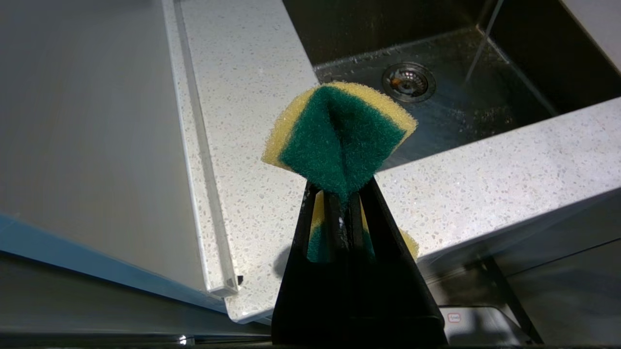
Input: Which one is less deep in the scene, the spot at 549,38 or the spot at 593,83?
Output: The spot at 593,83.
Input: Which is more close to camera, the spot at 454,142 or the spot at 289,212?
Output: The spot at 289,212.
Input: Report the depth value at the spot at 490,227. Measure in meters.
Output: 0.309 meters.
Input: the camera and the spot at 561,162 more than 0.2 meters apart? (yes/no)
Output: Yes.
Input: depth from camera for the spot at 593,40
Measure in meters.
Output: 0.441 meters.
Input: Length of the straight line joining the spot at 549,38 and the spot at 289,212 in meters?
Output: 0.583 meters.
